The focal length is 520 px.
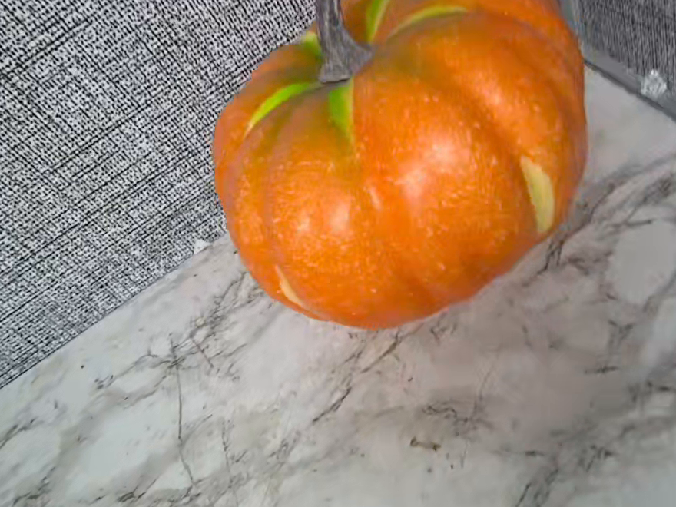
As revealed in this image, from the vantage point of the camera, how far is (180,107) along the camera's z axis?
442mm

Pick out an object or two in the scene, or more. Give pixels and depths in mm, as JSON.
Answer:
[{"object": "orange pumpkin", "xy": [402, 151], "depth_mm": 217}]

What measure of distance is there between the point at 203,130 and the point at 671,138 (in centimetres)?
35.3

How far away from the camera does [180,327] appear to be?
1.456 ft

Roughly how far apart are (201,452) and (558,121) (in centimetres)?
29.0

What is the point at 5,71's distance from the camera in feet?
1.350

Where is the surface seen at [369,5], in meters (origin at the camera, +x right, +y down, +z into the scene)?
(0.021, -0.129, 0.296)

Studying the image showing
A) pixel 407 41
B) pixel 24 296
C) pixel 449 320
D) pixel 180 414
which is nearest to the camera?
pixel 407 41

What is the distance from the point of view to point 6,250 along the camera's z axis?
485 millimetres

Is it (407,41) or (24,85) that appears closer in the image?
(407,41)

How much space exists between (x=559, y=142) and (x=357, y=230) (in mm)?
99

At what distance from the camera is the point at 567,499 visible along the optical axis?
21.6 cm

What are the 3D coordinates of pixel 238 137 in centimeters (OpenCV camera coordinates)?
(-5.0, -5.8, 29.5)

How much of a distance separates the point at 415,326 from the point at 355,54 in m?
0.151

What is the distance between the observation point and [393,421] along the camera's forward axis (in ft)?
0.947

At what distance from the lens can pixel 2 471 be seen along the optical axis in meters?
0.456

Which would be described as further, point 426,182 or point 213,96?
point 213,96

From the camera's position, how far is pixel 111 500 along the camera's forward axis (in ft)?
1.233
